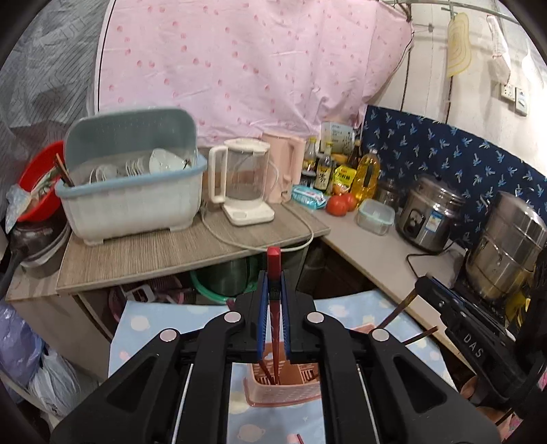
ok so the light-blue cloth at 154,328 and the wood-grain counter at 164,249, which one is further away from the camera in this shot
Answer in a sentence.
From the camera's viewpoint, the farther of the light-blue cloth at 154,328 and the wood-grain counter at 164,249 is the wood-grain counter.
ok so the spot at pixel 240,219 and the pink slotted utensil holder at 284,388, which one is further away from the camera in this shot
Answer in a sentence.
From the camera's viewpoint, the farther of the spot at pixel 240,219 and the pink slotted utensil holder at 284,388 is the spot at pixel 240,219.
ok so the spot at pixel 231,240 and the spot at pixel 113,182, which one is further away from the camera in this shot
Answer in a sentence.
From the camera's viewpoint, the farther of the spot at pixel 231,240 and the spot at pixel 113,182 is the spot at pixel 231,240.
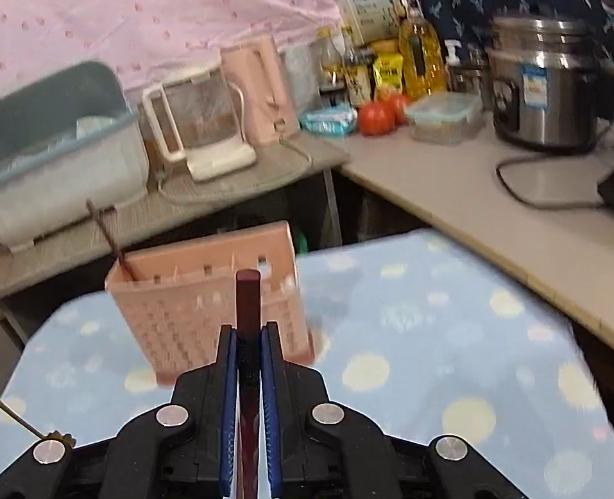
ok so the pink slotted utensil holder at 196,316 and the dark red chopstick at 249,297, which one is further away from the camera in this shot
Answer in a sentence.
From the camera's viewpoint, the farther of the pink slotted utensil holder at 196,316 and the dark red chopstick at 249,297 is the pink slotted utensil holder.
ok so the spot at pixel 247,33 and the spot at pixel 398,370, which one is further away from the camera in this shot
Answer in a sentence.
From the camera's viewpoint, the farther of the spot at pixel 247,33 and the spot at pixel 398,370 is the spot at pixel 247,33.
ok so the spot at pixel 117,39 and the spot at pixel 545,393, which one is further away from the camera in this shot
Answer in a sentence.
From the camera's viewpoint, the farther of the spot at pixel 117,39 and the spot at pixel 545,393 is the spot at pixel 117,39.
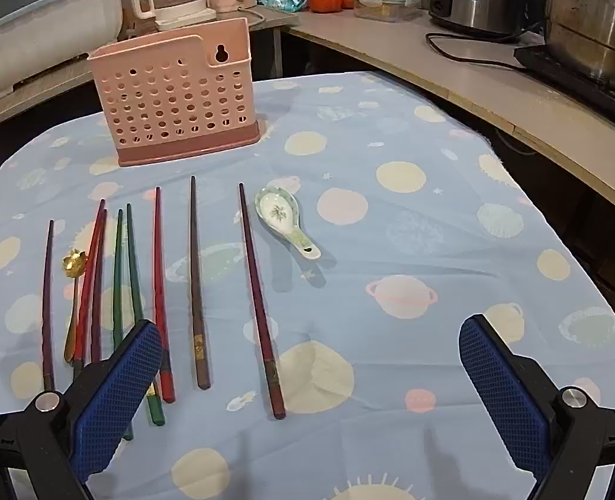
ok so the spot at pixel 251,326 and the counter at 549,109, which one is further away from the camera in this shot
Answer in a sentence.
From the camera's viewpoint, the farther of the spot at pixel 251,326 and the counter at 549,109 is the counter at 549,109.
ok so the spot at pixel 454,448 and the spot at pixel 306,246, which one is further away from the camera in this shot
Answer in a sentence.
From the camera's viewpoint, the farther of the spot at pixel 454,448 and the spot at pixel 306,246 is the spot at pixel 306,246.
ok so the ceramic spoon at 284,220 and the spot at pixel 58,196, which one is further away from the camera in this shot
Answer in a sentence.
From the camera's viewpoint, the farther of the ceramic spoon at 284,220 and the spot at pixel 58,196 is the spot at pixel 58,196.
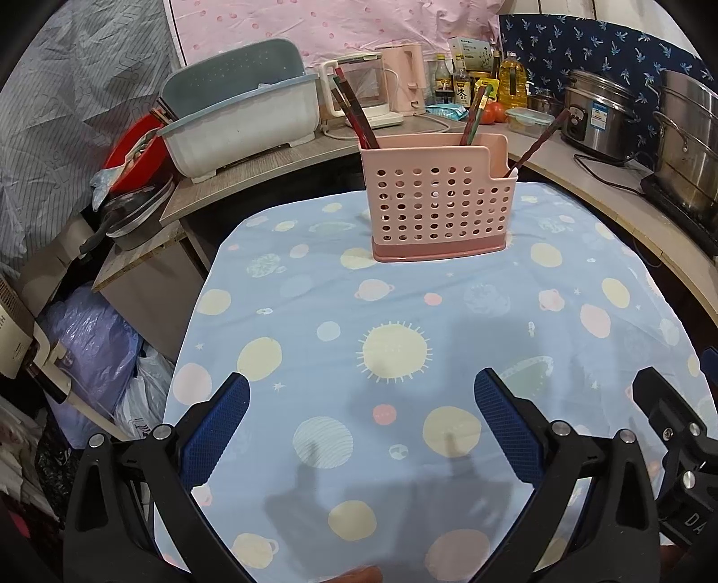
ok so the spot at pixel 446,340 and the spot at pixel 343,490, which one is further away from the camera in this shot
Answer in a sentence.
From the camera's viewpoint, the farther of the spot at pixel 446,340 and the spot at pixel 343,490 is the spot at pixel 446,340.
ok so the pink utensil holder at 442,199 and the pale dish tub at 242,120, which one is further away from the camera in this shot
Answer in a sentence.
From the camera's viewpoint, the farther of the pink utensil holder at 442,199 and the pale dish tub at 242,120 is the pale dish tub.
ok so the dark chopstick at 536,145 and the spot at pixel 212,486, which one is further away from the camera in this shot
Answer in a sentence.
From the camera's viewpoint, the farther of the dark chopstick at 536,145 and the spot at pixel 212,486 is the dark chopstick at 536,145.
